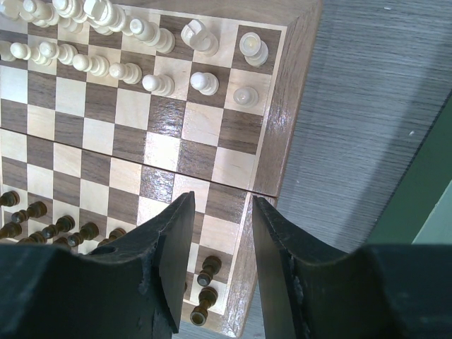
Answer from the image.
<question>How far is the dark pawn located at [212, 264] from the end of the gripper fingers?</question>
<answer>About 103 mm</answer>
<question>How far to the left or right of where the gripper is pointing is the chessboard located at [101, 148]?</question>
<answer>Left: 107 mm</answer>
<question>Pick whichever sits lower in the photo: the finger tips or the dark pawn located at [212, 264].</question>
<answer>The dark pawn located at [212, 264]</answer>
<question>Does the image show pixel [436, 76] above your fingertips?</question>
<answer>Yes</answer>
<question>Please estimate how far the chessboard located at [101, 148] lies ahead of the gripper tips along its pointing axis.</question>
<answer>About 86 mm</answer>
